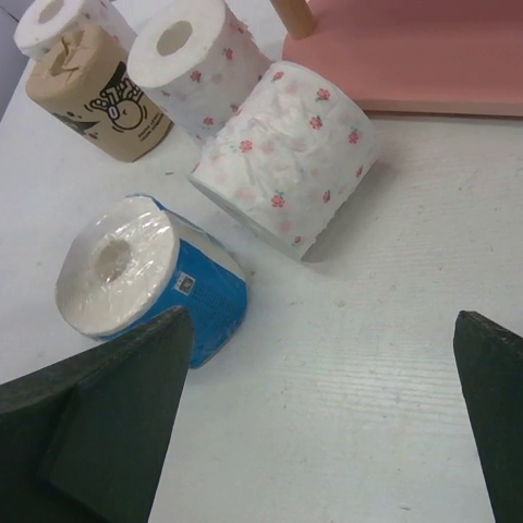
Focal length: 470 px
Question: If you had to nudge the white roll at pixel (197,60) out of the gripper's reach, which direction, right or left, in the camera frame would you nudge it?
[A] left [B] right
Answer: A

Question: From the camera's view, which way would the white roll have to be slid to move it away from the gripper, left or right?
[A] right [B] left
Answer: B

